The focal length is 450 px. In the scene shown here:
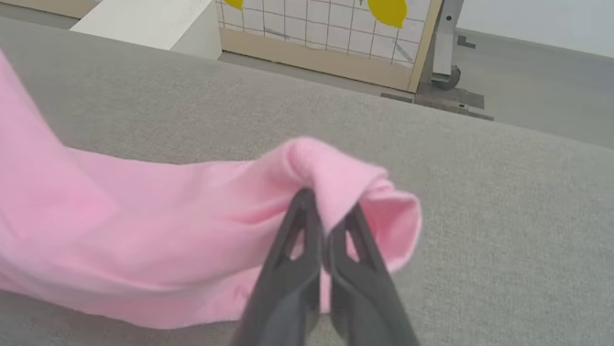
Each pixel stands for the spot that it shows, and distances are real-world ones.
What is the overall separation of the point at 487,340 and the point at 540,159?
0.198m

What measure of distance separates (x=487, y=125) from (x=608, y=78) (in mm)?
767

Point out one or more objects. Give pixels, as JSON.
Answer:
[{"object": "leg hem", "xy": [355, 192]}]

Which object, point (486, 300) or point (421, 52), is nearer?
point (486, 300)

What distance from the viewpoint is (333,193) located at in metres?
0.098

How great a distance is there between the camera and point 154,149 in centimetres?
39.7

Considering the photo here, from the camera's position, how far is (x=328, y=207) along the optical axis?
0.096m

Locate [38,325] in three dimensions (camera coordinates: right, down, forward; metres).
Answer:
(-0.177, 0.101, 0.301)

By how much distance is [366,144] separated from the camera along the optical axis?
0.416 meters

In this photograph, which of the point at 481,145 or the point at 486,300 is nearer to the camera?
the point at 486,300

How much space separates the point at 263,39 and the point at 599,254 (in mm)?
823

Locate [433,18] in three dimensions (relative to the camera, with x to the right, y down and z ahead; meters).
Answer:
(0.242, -0.294, 0.856)

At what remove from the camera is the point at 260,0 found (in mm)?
942

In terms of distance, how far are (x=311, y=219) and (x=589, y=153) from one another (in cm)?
44.2

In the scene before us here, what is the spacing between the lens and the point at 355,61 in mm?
987

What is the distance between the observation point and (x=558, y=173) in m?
0.413

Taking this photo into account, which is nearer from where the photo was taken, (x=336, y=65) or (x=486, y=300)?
(x=486, y=300)

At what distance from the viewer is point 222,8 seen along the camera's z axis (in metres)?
0.986
